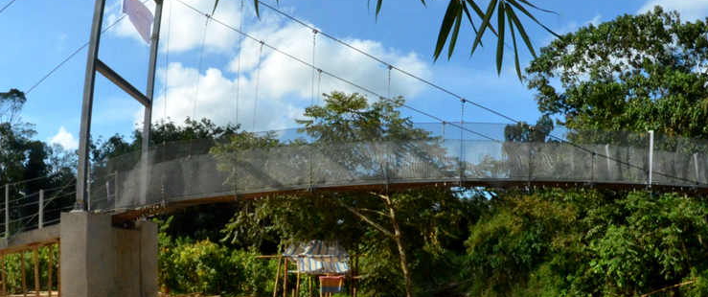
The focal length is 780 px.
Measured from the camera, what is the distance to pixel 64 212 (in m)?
12.0

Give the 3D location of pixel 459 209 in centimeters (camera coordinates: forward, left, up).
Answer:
(1719, -235, -136)

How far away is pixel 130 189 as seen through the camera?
41.6ft

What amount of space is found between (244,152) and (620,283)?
13065 millimetres

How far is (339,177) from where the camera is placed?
11.8 metres

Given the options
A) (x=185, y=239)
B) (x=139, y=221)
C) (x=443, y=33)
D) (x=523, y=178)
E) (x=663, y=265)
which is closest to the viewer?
(x=443, y=33)

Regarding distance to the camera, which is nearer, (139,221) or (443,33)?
(443,33)

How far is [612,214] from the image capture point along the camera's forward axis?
21712 millimetres

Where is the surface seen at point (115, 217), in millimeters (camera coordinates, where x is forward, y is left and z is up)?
(12673, 3836, -1128)

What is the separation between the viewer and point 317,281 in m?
22.2

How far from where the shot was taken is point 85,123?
40.6ft

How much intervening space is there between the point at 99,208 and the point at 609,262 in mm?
13801

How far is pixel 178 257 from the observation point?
2403 centimetres

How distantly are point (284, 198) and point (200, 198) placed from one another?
4.17 metres

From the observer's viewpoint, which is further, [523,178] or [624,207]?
[624,207]

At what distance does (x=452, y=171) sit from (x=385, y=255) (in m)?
6.38

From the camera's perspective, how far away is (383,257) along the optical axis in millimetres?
17519

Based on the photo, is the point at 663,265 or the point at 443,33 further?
the point at 663,265

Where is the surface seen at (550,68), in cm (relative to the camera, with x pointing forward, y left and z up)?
(2443, -621, 252)

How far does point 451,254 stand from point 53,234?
61.3 ft

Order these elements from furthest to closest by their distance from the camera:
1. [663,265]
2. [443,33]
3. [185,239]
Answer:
[185,239] → [663,265] → [443,33]

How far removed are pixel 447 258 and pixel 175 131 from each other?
18032 millimetres

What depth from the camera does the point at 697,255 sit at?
809 inches
